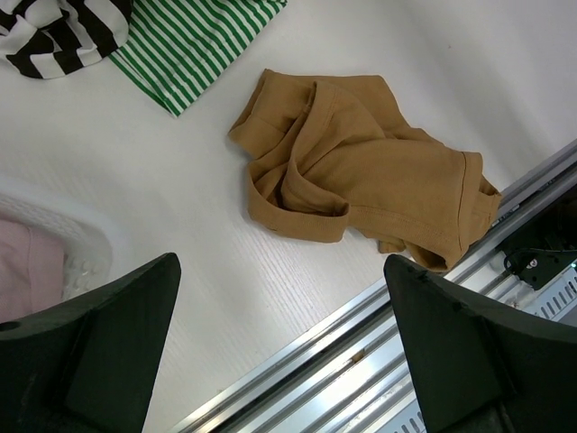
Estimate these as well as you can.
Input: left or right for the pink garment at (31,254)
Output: From what I can see, left.
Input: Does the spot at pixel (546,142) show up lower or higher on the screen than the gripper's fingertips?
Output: The spot at pixel (546,142) is higher in the photo.
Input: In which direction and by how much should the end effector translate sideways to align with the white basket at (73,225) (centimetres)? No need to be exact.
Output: About 16 cm to the left, I think.
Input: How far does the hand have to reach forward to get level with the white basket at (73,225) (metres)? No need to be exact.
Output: Roughly 0.08 m ahead of the tips.
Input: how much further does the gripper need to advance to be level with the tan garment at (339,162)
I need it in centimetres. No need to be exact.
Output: 18 cm forward.
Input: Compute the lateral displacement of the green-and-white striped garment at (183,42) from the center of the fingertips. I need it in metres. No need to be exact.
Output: Looks like 0.11 m to the left.
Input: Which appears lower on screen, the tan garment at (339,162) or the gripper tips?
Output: The gripper tips are lower in the image.
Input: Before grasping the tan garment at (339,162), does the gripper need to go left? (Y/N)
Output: N.
